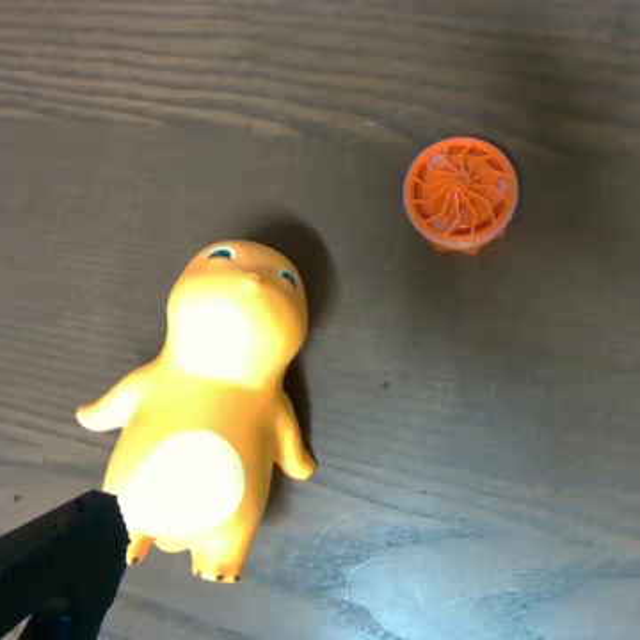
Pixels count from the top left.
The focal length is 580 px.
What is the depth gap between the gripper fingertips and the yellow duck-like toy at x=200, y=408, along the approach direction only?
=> About 119 mm.
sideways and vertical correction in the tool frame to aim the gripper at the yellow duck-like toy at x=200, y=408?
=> Shift 74 mm to the left and 59 mm down.
